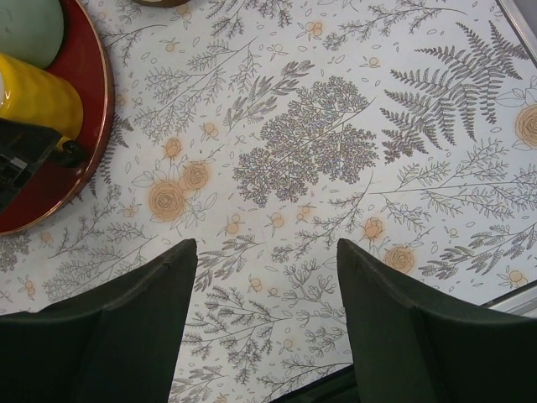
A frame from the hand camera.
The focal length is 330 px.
### If I poke the yellow cup at column 36, row 96 on its right side, will it slide toward the centre of the photo?
no

### Is it false that the yellow cup at column 36, row 96 sits right of the photo's centre?
yes

